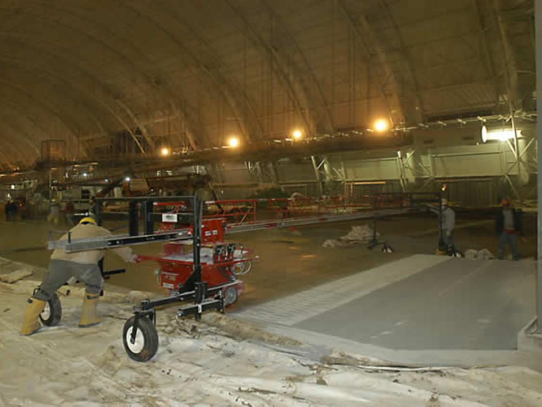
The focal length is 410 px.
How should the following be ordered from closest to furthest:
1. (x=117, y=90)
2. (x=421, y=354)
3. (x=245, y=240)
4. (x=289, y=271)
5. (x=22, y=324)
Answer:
(x=421, y=354) → (x=22, y=324) → (x=289, y=271) → (x=245, y=240) → (x=117, y=90)

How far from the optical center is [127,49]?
104ft

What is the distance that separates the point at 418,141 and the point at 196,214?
20.6 meters

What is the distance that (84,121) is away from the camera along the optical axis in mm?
43875

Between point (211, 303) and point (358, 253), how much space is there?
764 centimetres

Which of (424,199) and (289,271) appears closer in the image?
(289,271)

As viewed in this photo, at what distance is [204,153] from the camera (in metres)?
26.7

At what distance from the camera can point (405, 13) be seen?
21922 millimetres

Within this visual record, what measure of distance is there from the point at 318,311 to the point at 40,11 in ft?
98.0

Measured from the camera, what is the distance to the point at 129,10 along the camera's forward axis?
2695 centimetres

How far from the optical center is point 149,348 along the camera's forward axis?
14.3 feet

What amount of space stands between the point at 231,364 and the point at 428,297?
4234 millimetres

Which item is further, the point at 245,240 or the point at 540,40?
the point at 245,240

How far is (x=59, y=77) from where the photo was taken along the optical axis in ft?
123

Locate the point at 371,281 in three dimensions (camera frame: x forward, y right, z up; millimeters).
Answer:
(8570, 2083, -1611)

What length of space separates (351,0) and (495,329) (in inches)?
834

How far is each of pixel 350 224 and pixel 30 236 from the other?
1449cm

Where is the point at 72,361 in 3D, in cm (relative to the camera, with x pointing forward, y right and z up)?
(448, -214, -171)

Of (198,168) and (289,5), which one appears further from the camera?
(198,168)

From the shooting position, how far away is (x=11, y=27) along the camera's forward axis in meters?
29.4

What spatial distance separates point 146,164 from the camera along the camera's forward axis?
30312 millimetres

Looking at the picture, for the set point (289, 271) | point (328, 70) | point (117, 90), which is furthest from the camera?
point (117, 90)

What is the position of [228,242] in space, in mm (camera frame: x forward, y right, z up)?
(6578, -676, -625)
